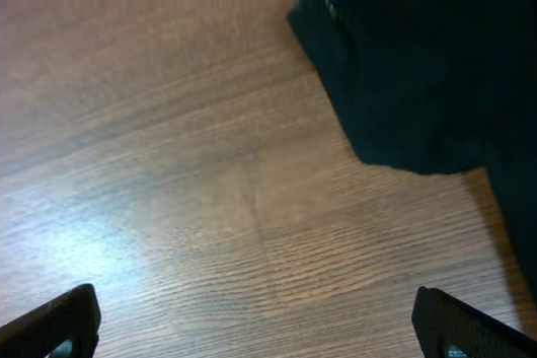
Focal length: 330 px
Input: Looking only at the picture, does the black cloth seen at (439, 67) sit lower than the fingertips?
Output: No
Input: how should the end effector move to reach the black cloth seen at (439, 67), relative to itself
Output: Right 103mm, up 52mm and forward 132mm
